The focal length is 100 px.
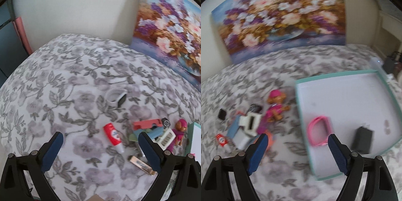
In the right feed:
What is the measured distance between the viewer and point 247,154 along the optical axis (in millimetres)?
62

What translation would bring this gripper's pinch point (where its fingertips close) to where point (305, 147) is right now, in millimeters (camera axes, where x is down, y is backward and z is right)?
(51, -59, 14)

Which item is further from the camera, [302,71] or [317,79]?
[302,71]

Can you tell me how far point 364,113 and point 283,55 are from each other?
35.5 centimetres

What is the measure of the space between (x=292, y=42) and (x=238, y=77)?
11.23 inches

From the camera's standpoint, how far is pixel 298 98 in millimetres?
212

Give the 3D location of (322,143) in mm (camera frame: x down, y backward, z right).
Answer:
(84, -168, 41)

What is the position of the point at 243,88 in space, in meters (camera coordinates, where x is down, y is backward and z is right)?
(-0.049, -0.295, -0.208)

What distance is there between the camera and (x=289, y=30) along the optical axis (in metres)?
0.328

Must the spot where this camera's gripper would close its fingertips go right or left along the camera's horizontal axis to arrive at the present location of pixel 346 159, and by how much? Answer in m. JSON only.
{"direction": "right", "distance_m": 0.042}

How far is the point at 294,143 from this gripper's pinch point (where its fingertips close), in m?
0.080

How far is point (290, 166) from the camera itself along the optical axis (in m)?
0.165

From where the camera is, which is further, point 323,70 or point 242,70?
point 242,70

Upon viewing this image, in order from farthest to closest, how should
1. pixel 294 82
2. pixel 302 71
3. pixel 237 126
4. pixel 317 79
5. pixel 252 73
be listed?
pixel 252 73
pixel 302 71
pixel 294 82
pixel 317 79
pixel 237 126

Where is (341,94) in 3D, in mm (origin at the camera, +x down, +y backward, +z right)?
(-18, -238, 105)

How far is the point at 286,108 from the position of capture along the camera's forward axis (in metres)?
0.226

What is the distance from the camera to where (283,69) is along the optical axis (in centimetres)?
31.4

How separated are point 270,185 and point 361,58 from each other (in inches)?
20.79

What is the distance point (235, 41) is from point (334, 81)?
0.477 meters

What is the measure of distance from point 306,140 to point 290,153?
2.13 inches

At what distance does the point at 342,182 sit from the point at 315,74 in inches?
11.68

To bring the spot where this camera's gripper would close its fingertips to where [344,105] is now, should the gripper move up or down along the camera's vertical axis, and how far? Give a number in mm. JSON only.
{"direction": "up", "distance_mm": 36}

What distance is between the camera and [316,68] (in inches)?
11.84

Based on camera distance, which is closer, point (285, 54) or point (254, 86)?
point (254, 86)

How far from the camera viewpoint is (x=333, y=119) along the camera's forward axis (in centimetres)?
20.7

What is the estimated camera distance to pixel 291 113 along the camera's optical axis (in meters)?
0.228

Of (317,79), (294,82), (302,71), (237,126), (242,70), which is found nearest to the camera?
(237,126)
